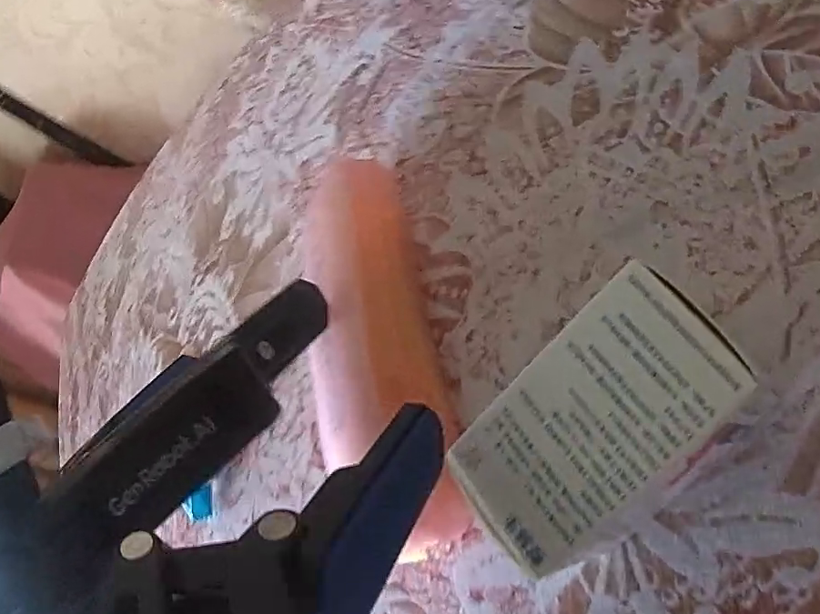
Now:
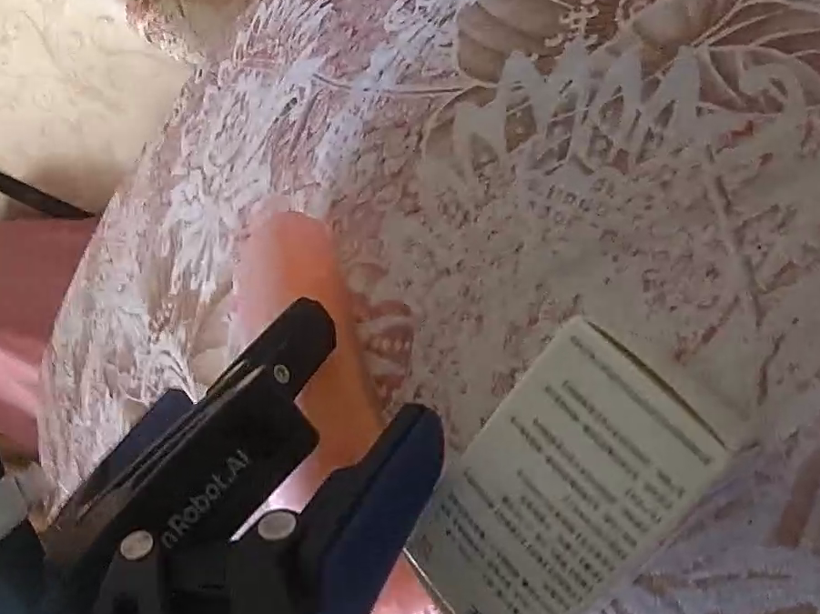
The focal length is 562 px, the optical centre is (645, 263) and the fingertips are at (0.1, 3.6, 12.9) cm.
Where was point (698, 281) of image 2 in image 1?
[736, 251]
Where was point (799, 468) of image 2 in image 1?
[812, 421]
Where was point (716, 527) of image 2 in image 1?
[734, 470]
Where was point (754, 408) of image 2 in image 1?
[777, 364]
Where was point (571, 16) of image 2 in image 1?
[638, 12]
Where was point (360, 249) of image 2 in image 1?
[425, 205]
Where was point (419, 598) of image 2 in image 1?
[453, 520]
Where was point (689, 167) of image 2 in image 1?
[736, 153]
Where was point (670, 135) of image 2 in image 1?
[721, 124]
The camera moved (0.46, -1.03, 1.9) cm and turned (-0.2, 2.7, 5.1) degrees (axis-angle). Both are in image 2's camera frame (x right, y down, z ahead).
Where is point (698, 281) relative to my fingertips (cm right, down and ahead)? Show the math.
Match in image 1: (736, 251)
Lens distortion: small
Without the rotation = (736, 251) rotated by (0.2, -2.7, -5.1) degrees = (708, 242)
Parallax in y = 242 - 281 = -39 px
Pixels from centre = 242 - 263 = -21 px
Depth = (focal length * move down - pixels from centre * move ahead) / parallax = (562 * (-1.03) - (-21) * 1.9) / (-39) = (-578.86 - (-39.9)) / (-39) = -538.96 / (-39) = 13.8 cm
Right of the camera = (x - centre x) * depth / focal length = (698 - 645) * 13.8 / 562 = 1.3 cm
Down from the camera = (y - centre y) * depth / focal length = (281 - 263) * 13.8 / 562 = 0.4 cm
From the fingertips = (right, down, depth) - fingertips = (1.3, 0.4, 13.8) - (0.1, 3.6, 12.9) = (1.2, -3.2, 0.9) cm
If I closed now, would that point be between the fingertips? no
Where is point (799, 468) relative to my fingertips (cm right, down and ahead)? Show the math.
Match in image 1: (812, 421)
Lens distortion: too large to triangulate
Estimated depth ≈ 11.8 cm
Right of the camera ≈ 3.5 cm
Down from the camera ≈ 4.7 cm
From the fingertips = (right, down, depth) - fingertips = (3.5, 4.7, 11.8) - (0.1, 3.6, 12.9) = (3.4, 1.1, -1.1) cm
If I closed now, would that point be between the fingertips? maybe
